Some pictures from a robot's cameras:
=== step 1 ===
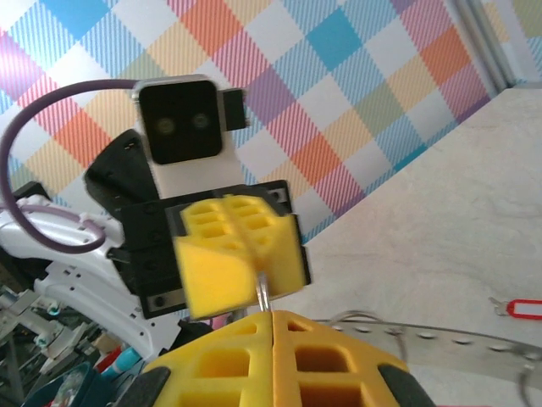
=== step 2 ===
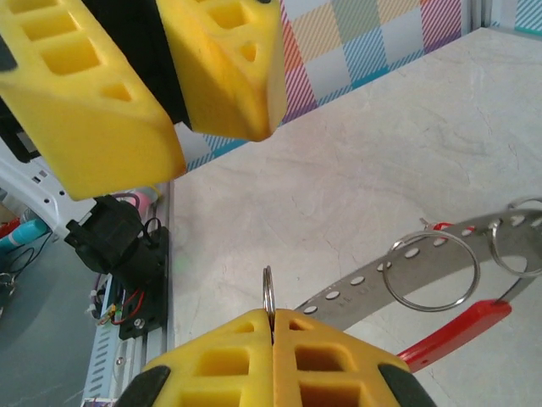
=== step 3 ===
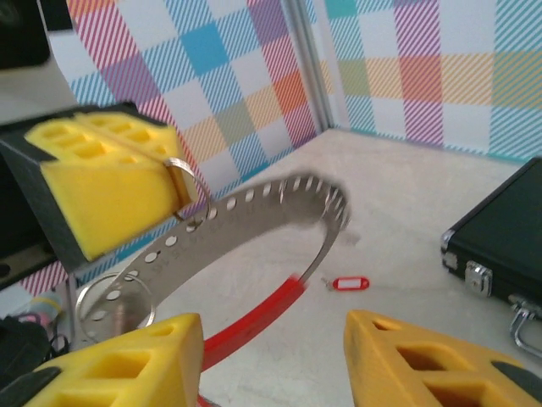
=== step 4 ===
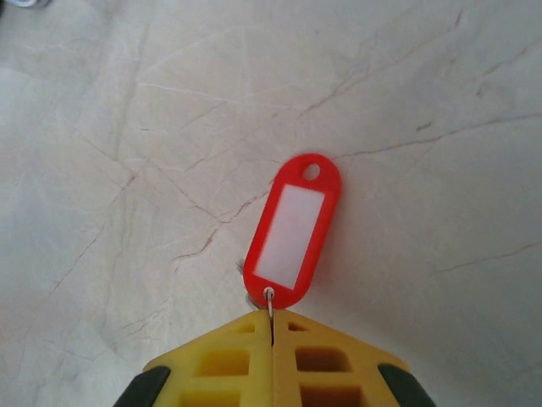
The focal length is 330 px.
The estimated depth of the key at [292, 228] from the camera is 4.0 inches.
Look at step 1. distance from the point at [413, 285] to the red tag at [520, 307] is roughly 5.2 inches
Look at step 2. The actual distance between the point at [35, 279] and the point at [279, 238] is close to 20.1 inches.
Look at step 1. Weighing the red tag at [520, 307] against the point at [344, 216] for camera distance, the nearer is the red tag at [520, 307].
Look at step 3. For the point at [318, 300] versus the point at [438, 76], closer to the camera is the point at [318, 300].
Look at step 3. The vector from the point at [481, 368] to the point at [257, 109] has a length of 31.9 inches.
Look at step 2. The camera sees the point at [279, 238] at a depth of 18.5 inches.
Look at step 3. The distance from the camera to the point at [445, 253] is 15.3 inches.
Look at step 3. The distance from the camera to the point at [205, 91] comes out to 29.2 inches.
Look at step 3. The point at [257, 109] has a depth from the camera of 32.5 inches.
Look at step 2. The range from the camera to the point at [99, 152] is 2.8 inches.
